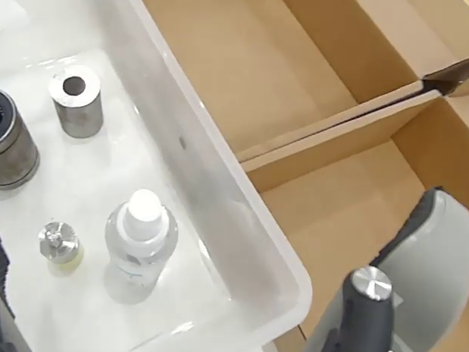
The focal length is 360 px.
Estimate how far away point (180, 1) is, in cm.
38.7
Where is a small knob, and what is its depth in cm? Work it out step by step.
Pixel: (59, 243)
Edges: (43, 255), (77, 235)
Apparent size = sqrt((77 - 43)^2 + (255 - 235)^2) = 39 px
Actual size ≈ 2.5 cm
Depth = focal length * actual size / apparent size = 360 * 2.5 / 39 = 23.1 cm
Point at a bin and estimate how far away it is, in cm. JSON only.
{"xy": [183, 125], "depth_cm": 24.9}
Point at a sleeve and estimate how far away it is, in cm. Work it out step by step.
Pixel: (76, 105)
Edges: (67, 68), (92, 135)
Apparent size = sqrt((92 - 67)^2 + (135 - 68)^2) = 72 px
Actual size ≈ 5.7 cm
Depth = focal length * actual size / apparent size = 360 * 5.7 / 72 = 28.5 cm
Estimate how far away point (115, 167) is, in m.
0.306
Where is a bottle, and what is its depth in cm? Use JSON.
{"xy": [139, 246], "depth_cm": 17.4}
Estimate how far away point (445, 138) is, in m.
0.305
